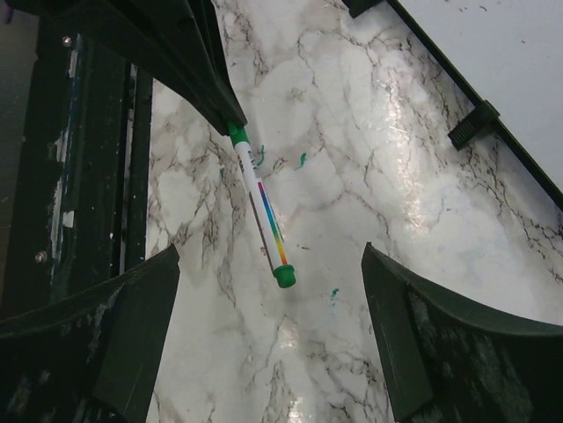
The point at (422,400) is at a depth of 8.3 centimetres.
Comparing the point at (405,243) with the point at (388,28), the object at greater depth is the point at (388,28).
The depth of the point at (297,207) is 26.4 centimetres.
